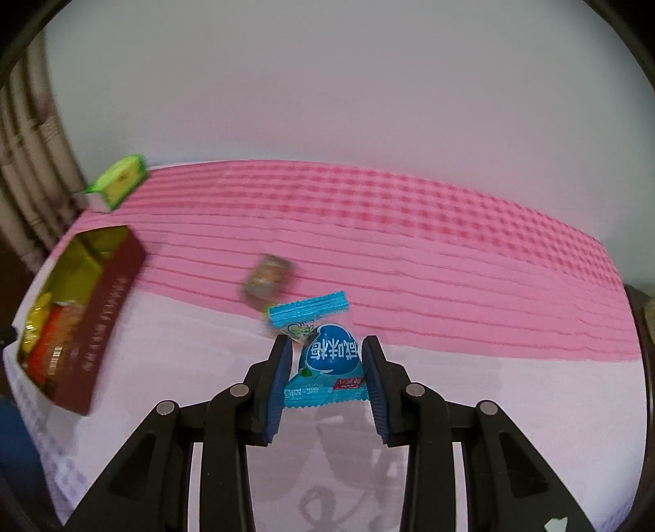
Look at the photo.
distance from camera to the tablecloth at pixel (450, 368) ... 0.182 m
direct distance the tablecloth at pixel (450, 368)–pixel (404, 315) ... 0.063 m
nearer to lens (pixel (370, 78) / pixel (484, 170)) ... Pixel (370, 78)
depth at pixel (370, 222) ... 0.290 m
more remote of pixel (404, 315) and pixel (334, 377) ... Pixel (404, 315)
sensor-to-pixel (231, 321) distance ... 0.215 m
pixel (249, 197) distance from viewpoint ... 0.330 m
